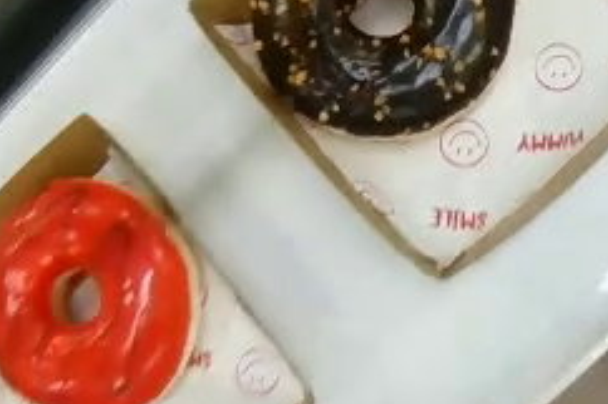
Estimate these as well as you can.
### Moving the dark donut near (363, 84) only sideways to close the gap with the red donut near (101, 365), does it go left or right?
Left.

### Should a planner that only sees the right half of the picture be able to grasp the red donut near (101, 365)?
No.

